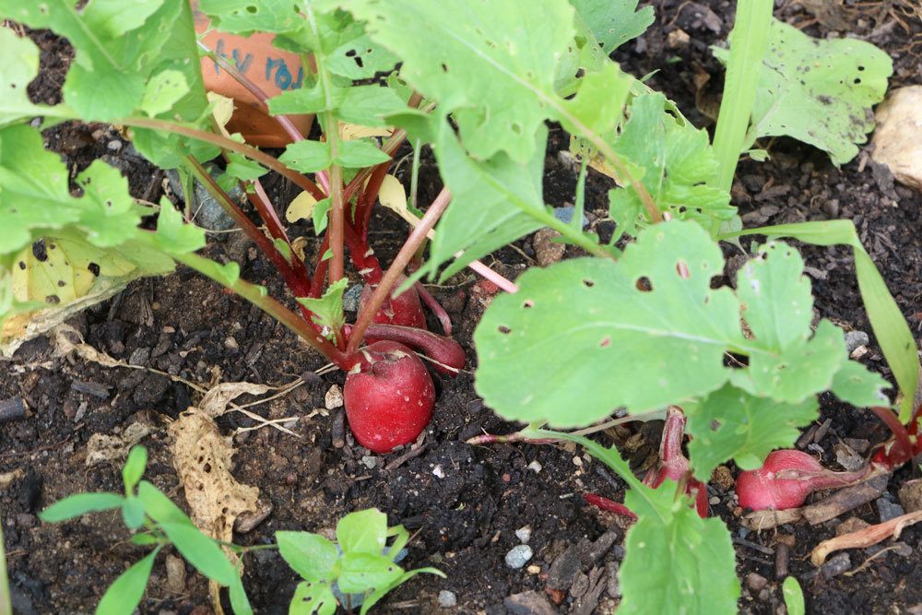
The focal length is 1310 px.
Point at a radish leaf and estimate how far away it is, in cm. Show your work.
Pixel: (817, 89)
Edge pixels: (717, 58), (881, 97)
Span in the image = √((881 - 717)² + (97 - 58)²) = 169 px
True span ≈ 6.3 cm
Distance = focal length × true span / span in the image = 1310 × 6.3 / 169 = 48.8 cm
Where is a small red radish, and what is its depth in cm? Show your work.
Pixel: (788, 480)
Edge pixels: (737, 490), (869, 467)
Span in the image = √((869 - 737)² + (490 - 467)²) = 134 px
True span ≈ 4.1 cm
Distance = focal length × true span / span in the image = 1310 × 4.1 / 134 = 40.1 cm
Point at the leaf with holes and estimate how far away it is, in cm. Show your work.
Pixel: (610, 332)
Edge pixels: (476, 382), (730, 291)
Span in the image = √((730 - 476)² + (382 - 291)²) = 270 px
True span ≈ 6.8 cm
Distance = focal length × true span / span in the image = 1310 × 6.8 / 270 = 33.0 cm
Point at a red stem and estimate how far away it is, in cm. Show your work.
Pixel: (397, 269)
Edge pixels: (348, 352), (447, 190)
Span in the image = √((447 - 348)² + (352 - 190)²) = 190 px
True span ≈ 5.7 cm
Distance = focal length × true span / span in the image = 1310 × 5.7 / 190 = 39.3 cm
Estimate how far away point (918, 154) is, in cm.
48.0
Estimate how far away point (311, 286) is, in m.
0.43
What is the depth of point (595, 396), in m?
0.31
